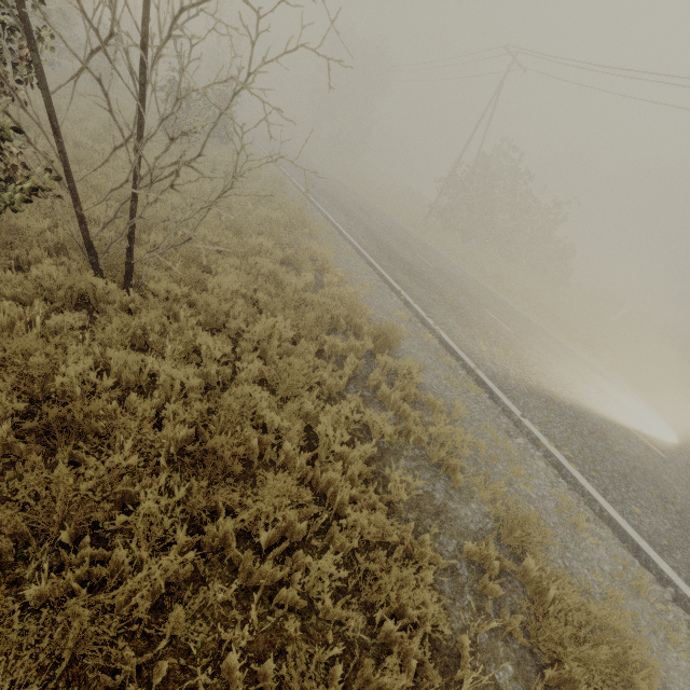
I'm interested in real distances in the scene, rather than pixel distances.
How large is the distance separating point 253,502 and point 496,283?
1929 cm

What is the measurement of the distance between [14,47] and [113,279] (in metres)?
16.8

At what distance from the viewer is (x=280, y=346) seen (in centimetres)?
636

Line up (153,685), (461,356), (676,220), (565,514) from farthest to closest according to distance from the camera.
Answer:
1. (676,220)
2. (461,356)
3. (565,514)
4. (153,685)

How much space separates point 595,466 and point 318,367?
553 centimetres

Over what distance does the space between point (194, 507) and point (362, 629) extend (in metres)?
1.95

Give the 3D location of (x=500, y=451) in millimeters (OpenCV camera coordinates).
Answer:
(2748, 1873, 6086)

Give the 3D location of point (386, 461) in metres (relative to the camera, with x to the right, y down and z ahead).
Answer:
(0.59, 1.67, 4.94)

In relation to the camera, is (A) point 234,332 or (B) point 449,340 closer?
(A) point 234,332

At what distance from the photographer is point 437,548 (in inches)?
160

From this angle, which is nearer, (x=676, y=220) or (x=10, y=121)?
(x=10, y=121)

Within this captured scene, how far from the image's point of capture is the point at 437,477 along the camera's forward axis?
16.3 feet

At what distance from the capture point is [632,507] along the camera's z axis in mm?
5852

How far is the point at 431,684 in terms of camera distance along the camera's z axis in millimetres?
2906

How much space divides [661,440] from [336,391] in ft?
28.4

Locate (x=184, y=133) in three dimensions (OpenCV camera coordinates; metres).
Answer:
(-2.14, -2.83, 4.61)

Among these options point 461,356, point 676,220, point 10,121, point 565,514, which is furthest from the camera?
point 676,220

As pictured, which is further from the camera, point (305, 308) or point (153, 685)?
point (305, 308)

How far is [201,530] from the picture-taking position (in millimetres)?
3377

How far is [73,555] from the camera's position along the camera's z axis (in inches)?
106

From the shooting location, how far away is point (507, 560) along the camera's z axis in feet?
12.8
